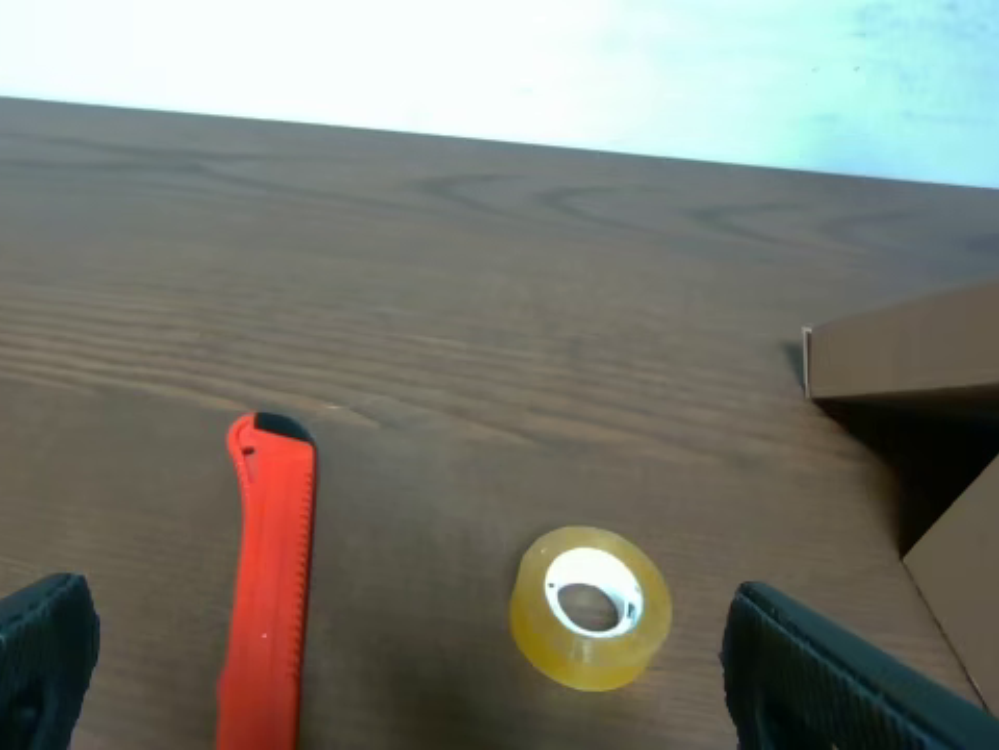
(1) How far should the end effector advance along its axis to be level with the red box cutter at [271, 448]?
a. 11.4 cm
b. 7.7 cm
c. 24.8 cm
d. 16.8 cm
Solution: d
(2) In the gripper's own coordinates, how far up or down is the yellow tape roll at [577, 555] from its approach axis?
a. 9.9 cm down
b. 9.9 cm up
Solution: a
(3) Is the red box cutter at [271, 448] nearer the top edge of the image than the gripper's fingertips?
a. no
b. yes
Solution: b
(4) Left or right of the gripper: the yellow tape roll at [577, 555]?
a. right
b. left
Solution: a
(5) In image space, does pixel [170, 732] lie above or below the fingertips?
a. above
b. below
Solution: b
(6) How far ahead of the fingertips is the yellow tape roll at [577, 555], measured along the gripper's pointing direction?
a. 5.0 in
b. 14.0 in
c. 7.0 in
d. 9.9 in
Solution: a
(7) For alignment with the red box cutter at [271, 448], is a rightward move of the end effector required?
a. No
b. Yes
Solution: a
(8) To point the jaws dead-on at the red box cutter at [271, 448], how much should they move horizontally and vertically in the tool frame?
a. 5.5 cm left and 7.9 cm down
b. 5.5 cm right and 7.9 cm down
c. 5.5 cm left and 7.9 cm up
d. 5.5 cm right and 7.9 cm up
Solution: a
